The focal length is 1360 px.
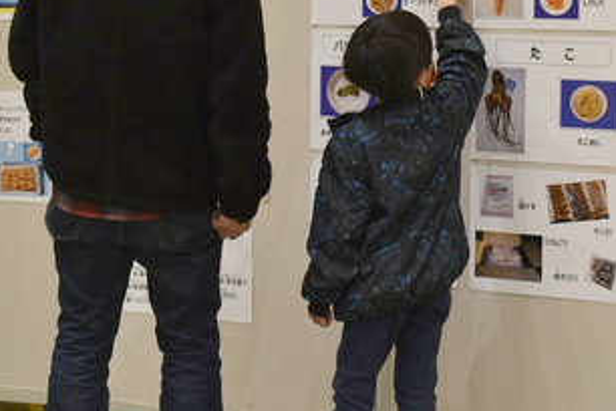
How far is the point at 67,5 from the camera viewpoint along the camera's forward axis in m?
2.75

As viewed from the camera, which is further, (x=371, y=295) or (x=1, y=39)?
(x=1, y=39)

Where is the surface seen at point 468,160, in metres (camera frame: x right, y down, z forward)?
(0.38, -0.11, 3.22)

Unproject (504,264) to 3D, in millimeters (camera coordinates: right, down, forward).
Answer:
(465, 141, 3217)

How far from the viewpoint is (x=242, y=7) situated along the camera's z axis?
2.70m

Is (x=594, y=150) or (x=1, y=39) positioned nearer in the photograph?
(x=594, y=150)

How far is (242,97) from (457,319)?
0.90 metres

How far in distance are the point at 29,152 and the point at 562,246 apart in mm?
1458

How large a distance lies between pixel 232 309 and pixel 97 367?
2.06ft

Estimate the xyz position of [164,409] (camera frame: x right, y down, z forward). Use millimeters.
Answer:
(-303, 431, 2941)

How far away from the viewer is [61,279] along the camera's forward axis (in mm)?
2930

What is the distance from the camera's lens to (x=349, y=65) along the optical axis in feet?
9.42

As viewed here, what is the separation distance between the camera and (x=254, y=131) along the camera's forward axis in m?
2.74

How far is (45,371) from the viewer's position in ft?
12.2

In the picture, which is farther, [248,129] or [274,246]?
[274,246]

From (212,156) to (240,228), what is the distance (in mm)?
161

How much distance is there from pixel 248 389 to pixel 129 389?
0.34 m

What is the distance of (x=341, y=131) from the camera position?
2.92 metres

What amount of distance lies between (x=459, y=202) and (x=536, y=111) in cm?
29

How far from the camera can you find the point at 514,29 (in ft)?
10.3

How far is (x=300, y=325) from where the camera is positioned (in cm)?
344
